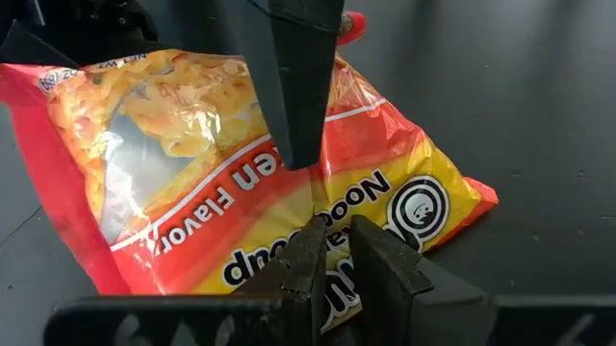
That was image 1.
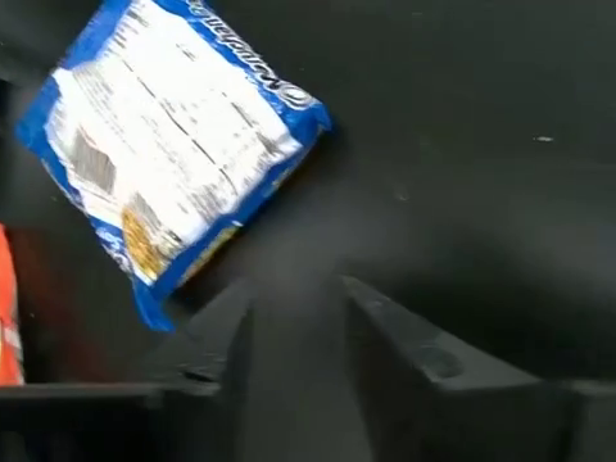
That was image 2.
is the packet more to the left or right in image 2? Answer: left
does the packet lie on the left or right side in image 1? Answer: left
